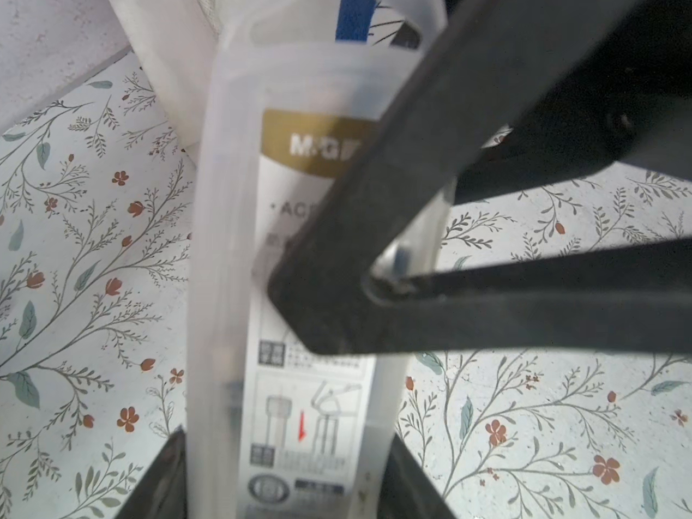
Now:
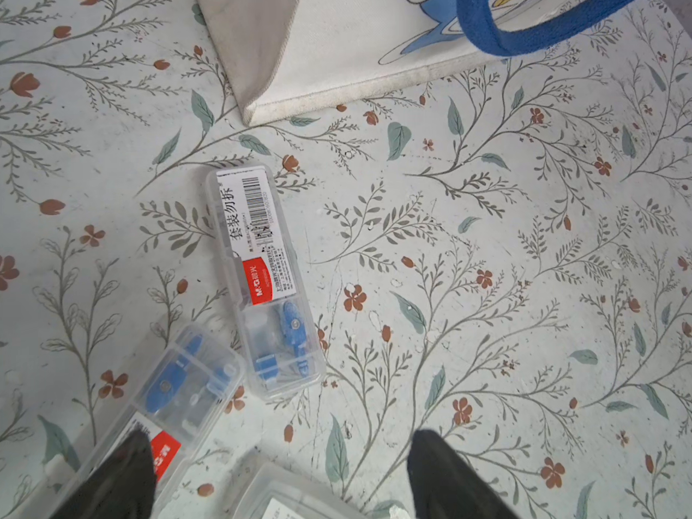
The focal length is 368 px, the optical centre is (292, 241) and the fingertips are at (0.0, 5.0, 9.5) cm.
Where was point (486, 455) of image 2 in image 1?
[530, 467]
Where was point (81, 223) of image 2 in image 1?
[168, 369]
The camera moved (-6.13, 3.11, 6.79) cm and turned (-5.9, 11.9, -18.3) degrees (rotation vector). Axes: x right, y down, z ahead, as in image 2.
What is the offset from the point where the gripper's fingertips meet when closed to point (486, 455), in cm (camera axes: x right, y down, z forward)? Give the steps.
Match in image 1: (530, 467)
Lens distortion: small
Corrected for the turn = (530, 467) rotated by (5.9, -11.9, 18.3) degrees = (361, 445)
Shift in x = 361 − 486 = -125 px
Pixels from centre = 361 − 292 = 69 px
Depth = (focal length × move right − pixels from centre × move ahead) / shift = (368 × (-6.13) − 69 × 6.79) / (-125) = (-2255.84 − 468.51) / (-125) = -2724.35 / (-125) = 21.8 cm
Right of the camera ≈ 11.6 cm
Down from the camera ≈ 11.9 cm
Offset = (right, down, depth) − fingertips = (11.6, 11.9, 21.8) − (0.0, 5.0, 9.5) = (11.6, 6.9, 12.3) cm
Between the fingers? no
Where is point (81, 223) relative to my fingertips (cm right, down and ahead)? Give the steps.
Match in image 1: (168, 369)
Lens distortion: small, but non-square pixels can throw off triangulation
Estimated depth ≈ 20.2 cm
Right of the camera = (x − centre x) × depth / focal length = (81 − 292) × 20.2 / 368 = -11.6 cm
Down from the camera = (y − centre y) × depth / focal length = (223 − 241) × 20.2 / 368 = -1.0 cm
Offset = (right, down, depth) − fingertips = (-11.6, -1.0, 20.2) − (0.0, 5.0, 9.5) = (-11.6, -6.0, 10.7) cm
Between the fingers? no
